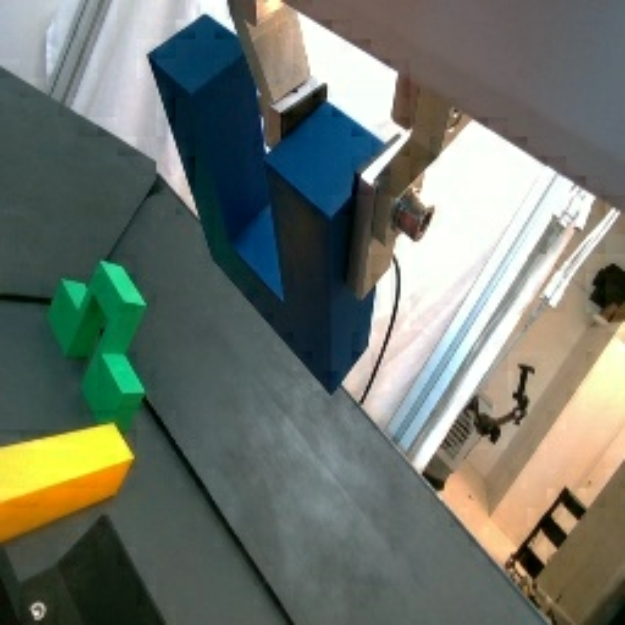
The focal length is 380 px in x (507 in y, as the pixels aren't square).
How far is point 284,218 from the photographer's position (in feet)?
0.432

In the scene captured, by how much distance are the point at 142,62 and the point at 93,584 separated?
795 millimetres

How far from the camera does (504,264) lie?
19.82 inches

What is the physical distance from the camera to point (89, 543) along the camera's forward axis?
0.292m

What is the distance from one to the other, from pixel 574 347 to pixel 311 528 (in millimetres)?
5116

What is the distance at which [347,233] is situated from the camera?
124mm

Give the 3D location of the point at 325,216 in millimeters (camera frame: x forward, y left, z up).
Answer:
(113, -6, 22)

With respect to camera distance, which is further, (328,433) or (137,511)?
(328,433)

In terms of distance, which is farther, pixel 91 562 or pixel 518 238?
pixel 518 238

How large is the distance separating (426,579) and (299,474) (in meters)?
0.167

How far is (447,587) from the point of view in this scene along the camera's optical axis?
42.4 centimetres

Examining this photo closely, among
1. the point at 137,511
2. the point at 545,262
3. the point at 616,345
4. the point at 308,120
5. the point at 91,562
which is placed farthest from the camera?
the point at 616,345

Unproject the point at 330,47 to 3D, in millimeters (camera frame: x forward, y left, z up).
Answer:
(655, -44, 346)

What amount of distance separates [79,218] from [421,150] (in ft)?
1.829

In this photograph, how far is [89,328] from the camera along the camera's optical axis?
0.458 metres

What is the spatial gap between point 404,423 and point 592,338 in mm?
4841

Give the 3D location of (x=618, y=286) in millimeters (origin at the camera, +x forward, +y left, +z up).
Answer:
(4319, -3580, 244)

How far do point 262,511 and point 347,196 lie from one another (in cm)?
38.4

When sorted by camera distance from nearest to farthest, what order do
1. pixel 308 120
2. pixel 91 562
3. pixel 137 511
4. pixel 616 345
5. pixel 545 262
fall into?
1. pixel 308 120
2. pixel 91 562
3. pixel 137 511
4. pixel 545 262
5. pixel 616 345

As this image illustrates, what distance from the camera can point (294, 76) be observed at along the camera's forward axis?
0.128 meters

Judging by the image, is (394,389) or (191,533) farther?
(394,389)

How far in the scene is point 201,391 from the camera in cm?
49.8

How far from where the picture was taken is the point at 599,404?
3.911m
